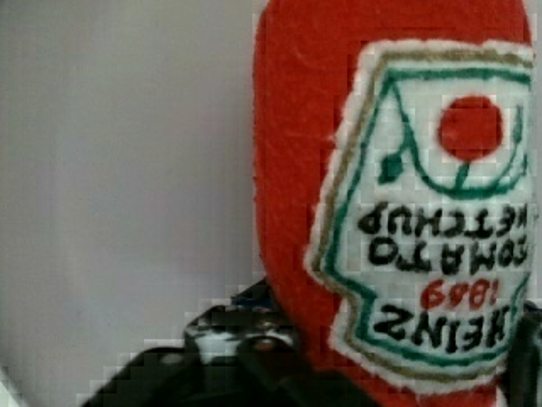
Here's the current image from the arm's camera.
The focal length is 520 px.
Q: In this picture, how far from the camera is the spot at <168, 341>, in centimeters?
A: 18.1 centimeters
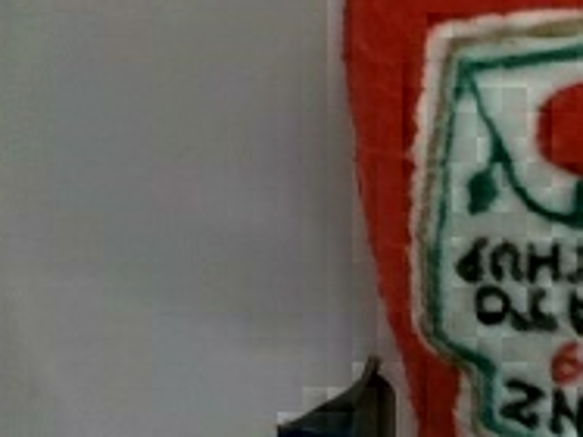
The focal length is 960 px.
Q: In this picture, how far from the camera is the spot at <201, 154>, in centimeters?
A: 20.2 centimeters
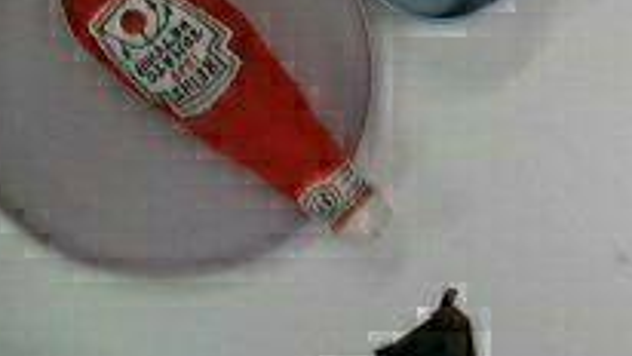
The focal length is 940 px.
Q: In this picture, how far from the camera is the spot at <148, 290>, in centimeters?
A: 57.4 centimeters
